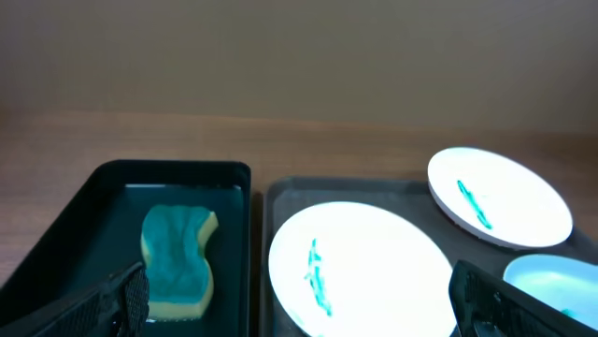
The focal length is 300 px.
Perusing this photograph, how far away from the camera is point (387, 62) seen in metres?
0.575

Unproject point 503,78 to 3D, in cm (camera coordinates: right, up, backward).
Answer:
(42.2, 18.9, -62.2)

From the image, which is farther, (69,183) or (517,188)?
(517,188)

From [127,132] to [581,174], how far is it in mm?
802

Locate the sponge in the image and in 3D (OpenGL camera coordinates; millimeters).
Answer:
[177,257], at (-109, -79, -272)

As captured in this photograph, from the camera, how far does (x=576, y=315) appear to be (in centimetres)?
29.1

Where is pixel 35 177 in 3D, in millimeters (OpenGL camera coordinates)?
(-348, -10, -395)

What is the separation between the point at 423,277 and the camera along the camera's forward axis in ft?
1.026

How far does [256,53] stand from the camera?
0.540m

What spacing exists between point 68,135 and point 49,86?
0.398ft

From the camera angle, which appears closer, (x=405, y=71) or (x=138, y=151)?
(x=138, y=151)

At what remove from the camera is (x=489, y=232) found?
362 millimetres

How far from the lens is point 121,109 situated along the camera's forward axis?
0.570 metres

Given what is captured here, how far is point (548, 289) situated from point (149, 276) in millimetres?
392

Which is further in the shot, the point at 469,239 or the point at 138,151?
the point at 138,151

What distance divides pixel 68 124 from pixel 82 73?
9.2cm

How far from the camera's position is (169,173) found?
378 millimetres

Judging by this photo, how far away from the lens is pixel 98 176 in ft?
1.134
